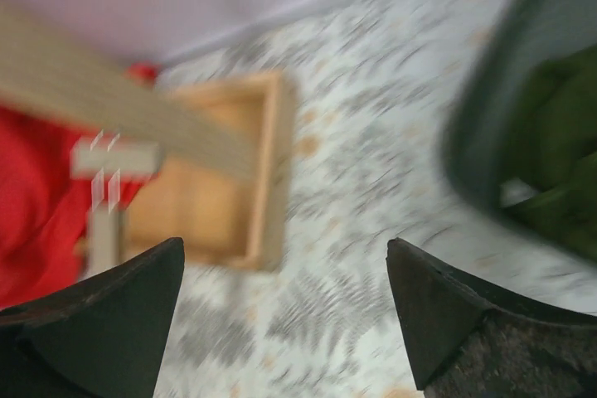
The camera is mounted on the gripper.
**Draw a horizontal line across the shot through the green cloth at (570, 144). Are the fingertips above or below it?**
Below.

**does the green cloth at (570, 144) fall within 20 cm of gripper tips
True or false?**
False.

